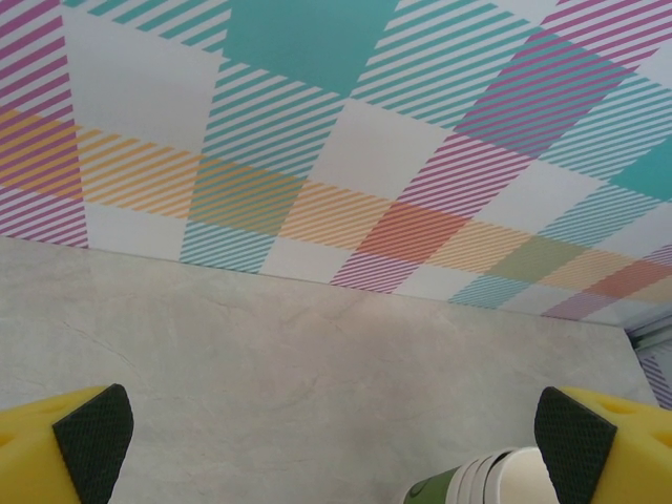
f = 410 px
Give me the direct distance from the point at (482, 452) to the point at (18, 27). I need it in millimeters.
554 mm
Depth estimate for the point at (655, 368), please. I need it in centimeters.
70.7 cm
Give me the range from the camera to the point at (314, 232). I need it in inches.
16.5 in
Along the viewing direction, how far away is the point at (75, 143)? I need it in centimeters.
30.4 cm
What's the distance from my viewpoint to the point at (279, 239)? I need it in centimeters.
42.5 cm
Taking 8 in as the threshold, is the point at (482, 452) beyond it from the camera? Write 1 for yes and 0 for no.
1
